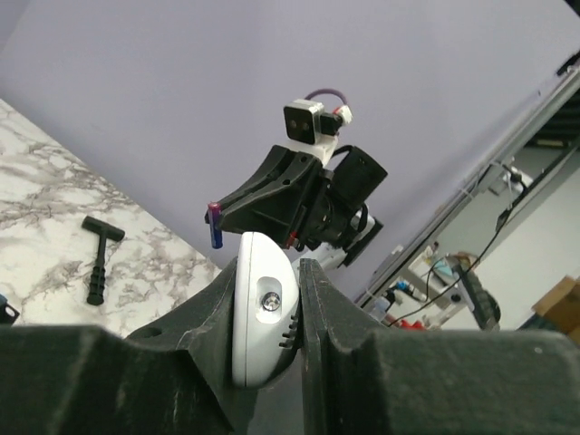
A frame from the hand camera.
Q: Distance from the surface at (145, 141) to the white remote control located at (263, 308)?
A: 85.0 cm.
Q: How much extra depth does the surface at (497, 261) have over the white remote control located at (263, 308)?
A: 295.1 cm.
Q: How far into the scene is the surface at (343, 307), counting from the camera?
A: 9.2 cm.
Q: What is the distance between the camera and the surface at (145, 141)?
A: 84.5 cm.
Q: Between the surface at (471, 57) and the surface at (507, 289), which is further from where the shot was taken?
A: The surface at (507, 289).
